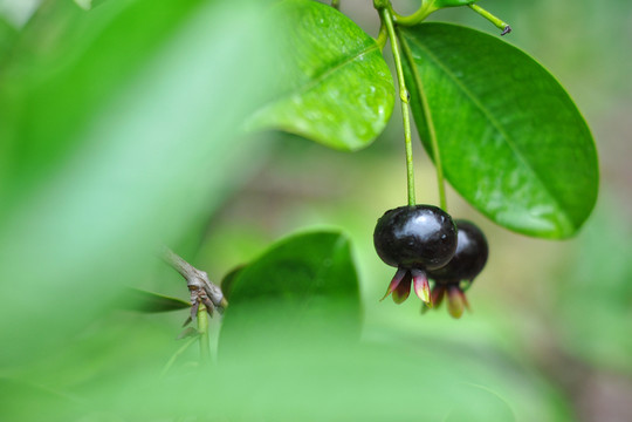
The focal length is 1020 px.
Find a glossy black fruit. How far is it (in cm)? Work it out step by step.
Pixel: (460, 269)
Endpoints: (448, 311), (476, 226)
Span in pixels = √((476 - 448)² + (311 - 226)²) = 89 px
Actual span ≈ 1.9 cm
Depth = focal length × actual span / span in pixels = 1020 × 1.9 / 89 = 21.8 cm
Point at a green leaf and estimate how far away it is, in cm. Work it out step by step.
Pixel: (502, 129)
Endpoints: (418, 26), (579, 225)
Span in pixels = √((579 - 418)² + (225 - 26)²) = 256 px
Actual span ≈ 5.5 cm
Depth = focal length × actual span / span in pixels = 1020 × 5.5 / 256 = 21.9 cm
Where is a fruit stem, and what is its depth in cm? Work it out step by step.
Pixel: (404, 103)
Endpoints: (385, 7), (413, 204)
Span in pixels = √((413 - 385)² + (204 - 7)²) = 199 px
Actual span ≈ 3.9 cm
Depth = focal length × actual span / span in pixels = 1020 × 3.9 / 199 = 20.0 cm
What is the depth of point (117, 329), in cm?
20.8
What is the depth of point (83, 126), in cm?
12.4
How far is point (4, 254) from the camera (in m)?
0.120
